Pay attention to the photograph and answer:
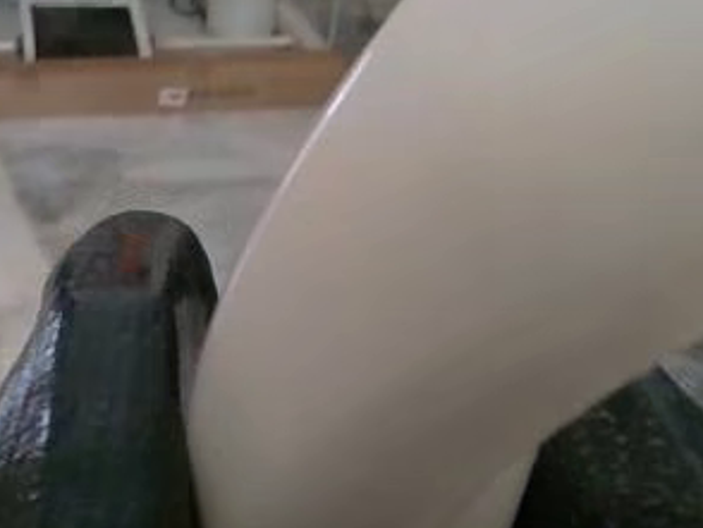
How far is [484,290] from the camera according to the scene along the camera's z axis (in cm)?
8.5

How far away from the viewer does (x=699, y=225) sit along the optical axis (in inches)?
3.15

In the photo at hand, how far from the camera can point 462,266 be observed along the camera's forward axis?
85 mm

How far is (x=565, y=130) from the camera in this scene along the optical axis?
3.12 inches

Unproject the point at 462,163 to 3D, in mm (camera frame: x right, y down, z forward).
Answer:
(9, -8, 84)

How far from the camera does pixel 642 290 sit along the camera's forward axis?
8.4 cm

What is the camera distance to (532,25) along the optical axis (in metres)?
0.08

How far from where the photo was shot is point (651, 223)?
0.08 m

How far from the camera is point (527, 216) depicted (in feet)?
0.27

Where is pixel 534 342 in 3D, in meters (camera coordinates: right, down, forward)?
(0.015, 0.007, 0.087)

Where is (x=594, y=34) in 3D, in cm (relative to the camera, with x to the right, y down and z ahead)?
(1.9, -1.8, 7.9)

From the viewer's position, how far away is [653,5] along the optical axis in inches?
3.04
